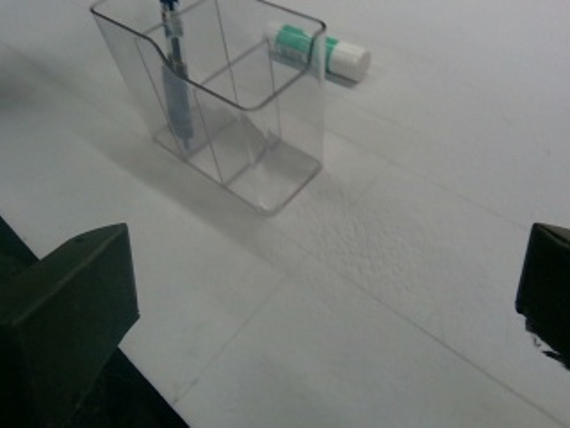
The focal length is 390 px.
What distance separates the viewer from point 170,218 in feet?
0.831

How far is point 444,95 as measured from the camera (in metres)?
0.304

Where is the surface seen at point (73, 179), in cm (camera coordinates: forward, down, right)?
(28.2, -2.5, -15.4)

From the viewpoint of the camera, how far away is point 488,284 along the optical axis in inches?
8.27

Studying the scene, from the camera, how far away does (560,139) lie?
10.54 inches

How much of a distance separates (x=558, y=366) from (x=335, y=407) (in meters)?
0.110

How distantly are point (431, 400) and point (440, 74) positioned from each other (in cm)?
25.5

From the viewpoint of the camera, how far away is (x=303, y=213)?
247mm

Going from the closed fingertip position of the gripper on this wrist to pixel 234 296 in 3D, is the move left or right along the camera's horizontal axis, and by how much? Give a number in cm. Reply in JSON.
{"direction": "left", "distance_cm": 3.8}

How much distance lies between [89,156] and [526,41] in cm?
38.0

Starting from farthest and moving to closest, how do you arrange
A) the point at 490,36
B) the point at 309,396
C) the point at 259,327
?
the point at 490,36
the point at 259,327
the point at 309,396

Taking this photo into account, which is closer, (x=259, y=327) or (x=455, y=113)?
(x=259, y=327)

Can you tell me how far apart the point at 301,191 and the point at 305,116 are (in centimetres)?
5.8

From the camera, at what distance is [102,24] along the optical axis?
217mm

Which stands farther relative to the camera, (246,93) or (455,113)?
(455,113)

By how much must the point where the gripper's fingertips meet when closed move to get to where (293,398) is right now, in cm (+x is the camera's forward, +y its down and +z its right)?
(7.1, 8.0, -0.6)

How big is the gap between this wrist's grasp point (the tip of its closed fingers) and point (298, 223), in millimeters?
130

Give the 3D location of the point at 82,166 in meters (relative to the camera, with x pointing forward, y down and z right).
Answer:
(0.288, -0.035, -0.151)

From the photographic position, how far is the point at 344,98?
1.014 feet

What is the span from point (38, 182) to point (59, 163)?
0.069 feet

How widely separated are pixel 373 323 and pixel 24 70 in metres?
0.393

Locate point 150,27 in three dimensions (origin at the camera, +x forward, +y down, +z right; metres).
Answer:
(0.244, -0.118, -0.085)

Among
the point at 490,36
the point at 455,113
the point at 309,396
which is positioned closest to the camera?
the point at 309,396

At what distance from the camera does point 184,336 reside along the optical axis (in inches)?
8.11

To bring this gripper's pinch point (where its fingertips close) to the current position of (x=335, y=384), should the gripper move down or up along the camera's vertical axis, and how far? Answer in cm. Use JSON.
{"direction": "down", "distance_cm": 7.4}

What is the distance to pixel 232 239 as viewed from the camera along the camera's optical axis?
9.42 inches

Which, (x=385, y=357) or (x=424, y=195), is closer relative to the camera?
(x=385, y=357)
